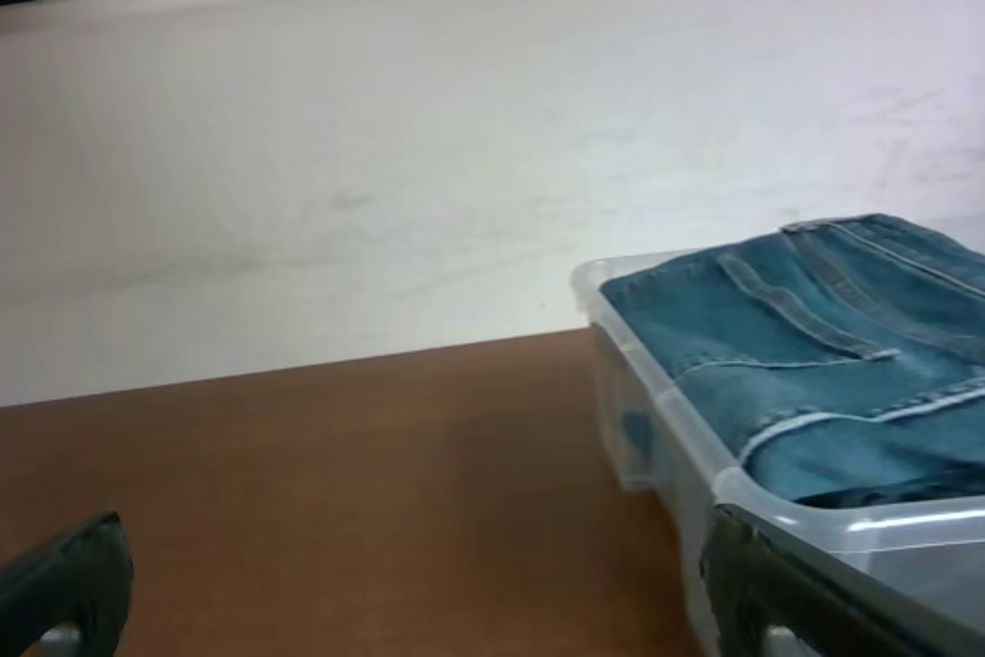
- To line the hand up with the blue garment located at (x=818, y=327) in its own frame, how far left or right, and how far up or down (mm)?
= right by 201 and down by 58
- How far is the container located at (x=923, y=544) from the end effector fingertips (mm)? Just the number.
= 174
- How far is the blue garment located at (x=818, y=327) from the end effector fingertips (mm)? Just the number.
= 287
